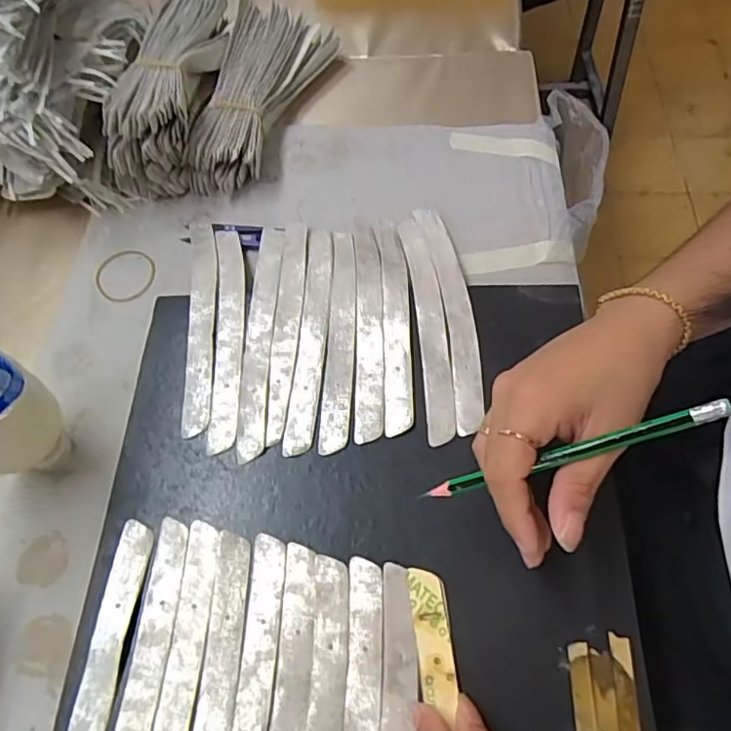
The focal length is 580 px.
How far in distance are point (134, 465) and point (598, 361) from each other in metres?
0.280

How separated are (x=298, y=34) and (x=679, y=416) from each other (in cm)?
47.8

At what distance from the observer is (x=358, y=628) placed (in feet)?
1.039

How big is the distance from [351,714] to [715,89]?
1.836 m

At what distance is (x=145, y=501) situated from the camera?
13.96 inches

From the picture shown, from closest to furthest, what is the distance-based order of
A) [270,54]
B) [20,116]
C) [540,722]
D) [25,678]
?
[540,722] → [25,678] → [20,116] → [270,54]

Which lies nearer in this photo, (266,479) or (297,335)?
(266,479)

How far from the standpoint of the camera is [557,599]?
320mm

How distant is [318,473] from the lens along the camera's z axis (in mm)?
357

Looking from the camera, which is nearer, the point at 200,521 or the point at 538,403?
the point at 538,403

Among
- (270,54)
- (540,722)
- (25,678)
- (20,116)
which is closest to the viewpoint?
(540,722)

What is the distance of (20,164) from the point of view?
44.0 cm

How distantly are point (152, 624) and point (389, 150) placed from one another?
0.397 m

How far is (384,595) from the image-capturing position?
32.3cm

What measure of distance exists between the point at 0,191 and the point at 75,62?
0.126 meters

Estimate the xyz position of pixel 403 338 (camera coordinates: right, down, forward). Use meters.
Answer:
(0.026, -0.019, 0.392)

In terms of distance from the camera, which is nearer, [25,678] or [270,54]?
[25,678]

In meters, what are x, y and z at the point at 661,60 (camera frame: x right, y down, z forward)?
(0.827, -0.855, 1.565)

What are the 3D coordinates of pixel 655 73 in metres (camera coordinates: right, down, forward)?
(0.803, -0.809, 1.552)

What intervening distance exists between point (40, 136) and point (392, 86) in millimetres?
312

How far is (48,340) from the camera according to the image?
1.417 ft

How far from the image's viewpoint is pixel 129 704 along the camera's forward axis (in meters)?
0.308

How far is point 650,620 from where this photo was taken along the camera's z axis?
37.6 centimetres
